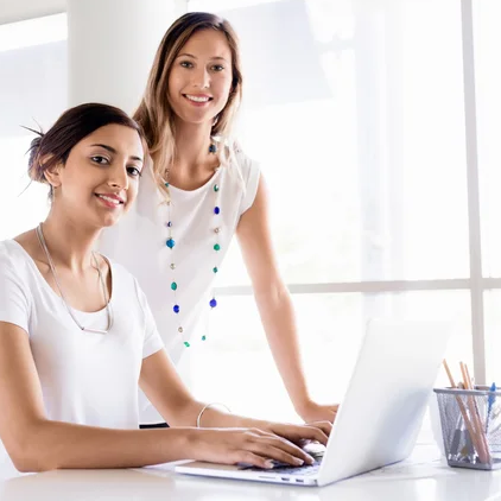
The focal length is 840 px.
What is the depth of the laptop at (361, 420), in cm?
106.6
